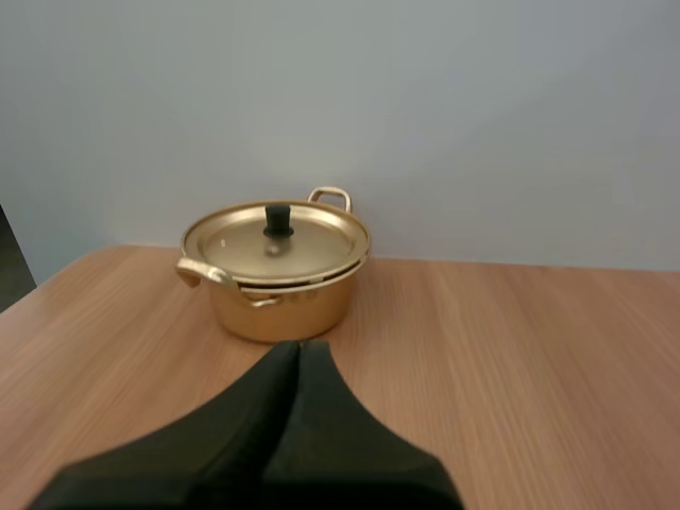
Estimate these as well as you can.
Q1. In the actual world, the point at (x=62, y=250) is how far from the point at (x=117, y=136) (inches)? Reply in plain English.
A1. In the real scene, the point at (x=62, y=250) and the point at (x=117, y=136) are separated by 7.5 inches, point to point.

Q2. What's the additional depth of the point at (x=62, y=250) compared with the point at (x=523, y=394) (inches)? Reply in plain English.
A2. The front-to-back separation from the point at (x=523, y=394) back to the point at (x=62, y=250) is 9.1 inches.

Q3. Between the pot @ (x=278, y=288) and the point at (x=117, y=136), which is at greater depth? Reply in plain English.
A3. Comparing the point at (x=117, y=136) and the pot @ (x=278, y=288), the more distant object is the point at (x=117, y=136).

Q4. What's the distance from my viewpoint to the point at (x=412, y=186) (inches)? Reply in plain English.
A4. The range from the camera to the point at (x=412, y=186) is 18.3 inches.

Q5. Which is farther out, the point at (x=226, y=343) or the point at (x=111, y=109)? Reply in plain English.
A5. Comparing how far the point at (x=226, y=343) and the point at (x=111, y=109) are from the camera, the farther is the point at (x=111, y=109).

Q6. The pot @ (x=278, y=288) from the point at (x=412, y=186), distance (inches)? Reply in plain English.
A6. A straight line from the pot @ (x=278, y=288) to the point at (x=412, y=186) would be 8.8 inches long.

